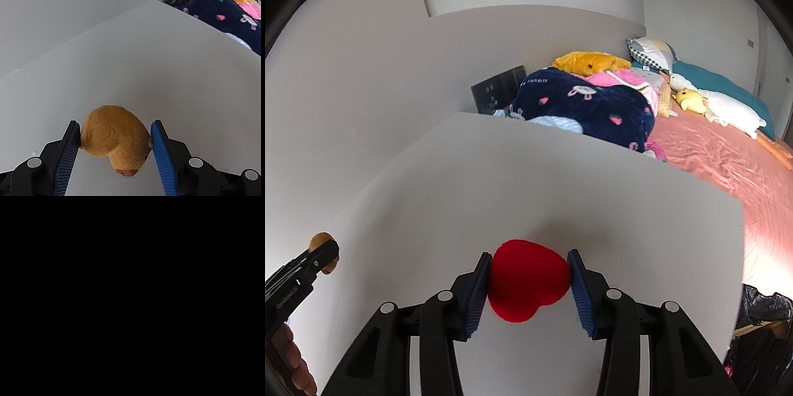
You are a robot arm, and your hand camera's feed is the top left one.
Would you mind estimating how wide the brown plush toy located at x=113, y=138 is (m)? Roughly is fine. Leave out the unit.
0.03
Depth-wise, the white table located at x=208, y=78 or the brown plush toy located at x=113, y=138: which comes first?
brown plush toy
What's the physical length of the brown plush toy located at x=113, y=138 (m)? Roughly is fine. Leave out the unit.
0.04
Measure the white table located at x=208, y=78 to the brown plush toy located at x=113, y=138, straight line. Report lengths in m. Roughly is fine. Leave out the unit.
0.18
